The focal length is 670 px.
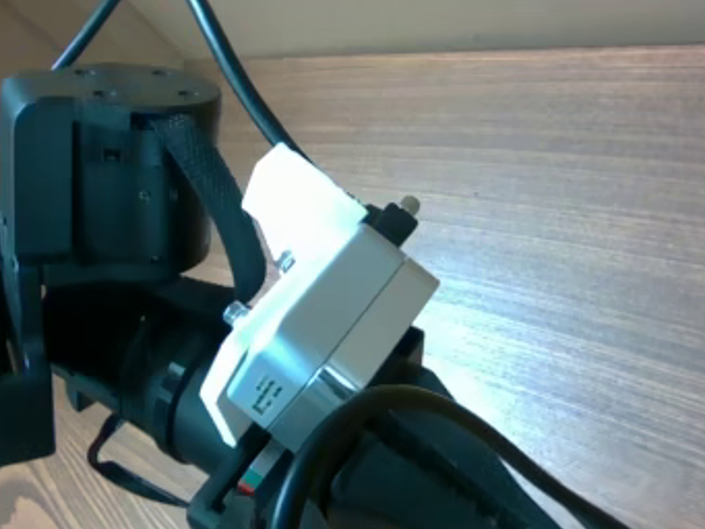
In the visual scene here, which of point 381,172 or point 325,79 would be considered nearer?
point 381,172

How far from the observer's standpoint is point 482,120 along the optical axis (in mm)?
592

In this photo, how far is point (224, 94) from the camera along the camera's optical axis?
2.861 feet

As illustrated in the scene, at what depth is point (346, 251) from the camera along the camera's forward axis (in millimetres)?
148

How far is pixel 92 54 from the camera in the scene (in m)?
0.89

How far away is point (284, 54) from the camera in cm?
83.3

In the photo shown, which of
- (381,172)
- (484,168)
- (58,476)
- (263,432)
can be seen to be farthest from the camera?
(58,476)

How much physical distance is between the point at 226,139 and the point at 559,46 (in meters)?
0.40

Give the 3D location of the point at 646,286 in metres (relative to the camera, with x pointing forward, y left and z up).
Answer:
(0.446, -0.183, -0.014)

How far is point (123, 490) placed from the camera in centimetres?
62.5

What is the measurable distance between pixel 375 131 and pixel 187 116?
19.03 inches

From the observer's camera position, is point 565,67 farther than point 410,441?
Yes

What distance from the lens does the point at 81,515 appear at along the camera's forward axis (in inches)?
25.33

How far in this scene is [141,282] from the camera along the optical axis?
0.22m

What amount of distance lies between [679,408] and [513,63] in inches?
12.98

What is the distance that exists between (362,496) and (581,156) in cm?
40.4

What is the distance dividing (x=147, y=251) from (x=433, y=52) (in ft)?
1.73

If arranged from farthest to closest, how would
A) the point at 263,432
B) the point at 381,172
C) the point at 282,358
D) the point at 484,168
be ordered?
1. the point at 381,172
2. the point at 484,168
3. the point at 263,432
4. the point at 282,358

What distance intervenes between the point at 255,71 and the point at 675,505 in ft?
2.22

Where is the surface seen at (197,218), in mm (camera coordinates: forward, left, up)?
(212, 50, 15)

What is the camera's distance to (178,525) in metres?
0.56

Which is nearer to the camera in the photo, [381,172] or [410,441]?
[410,441]

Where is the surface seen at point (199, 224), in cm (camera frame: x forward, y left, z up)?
(21.4, 5.0, 1.3)
